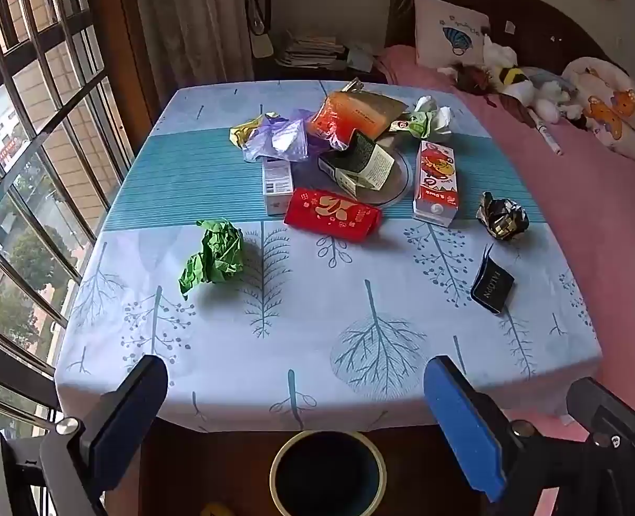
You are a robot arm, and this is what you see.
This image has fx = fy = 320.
[request] what depth is the yellow-rimmed bin located at (327,479) at
[cm] No need to be exact. Digits only.
[reply] 70
[request] distance camera the red packet located at (331,214)
[cm] No need to be exact. Digits only.
[reply] 34
[request] Let me know whether the red-and-white carton located at (437,184) is farther from the camera than 63 cm. (yes/no)
[reply] No.
[request] In terms of depth, which comes first from the camera: the tree-print tablecloth located at (346,334) or the black-and-gold foil ball located at (503,217)?
[reply] tree-print tablecloth
[request] Between the small black box located at (493,286) and the spot at pixel (367,198), what's closest to the camera?
[reply] small black box located at (493,286)
[request] Work out how far the crumpled green paper located at (217,253) is from the camera's viewpoint. [cm] No need to be exact. Digits only.
[reply] 31
[request] Which is closer to the camera if you compare the spot at pixel (377,465) and the spot at pixel (175,72)?
[reply] spot at pixel (377,465)
[request] Tell me the distance from the viewpoint to the spot at pixel (58,272). [cm] No need to be exact. Digits only.
[reply] 54
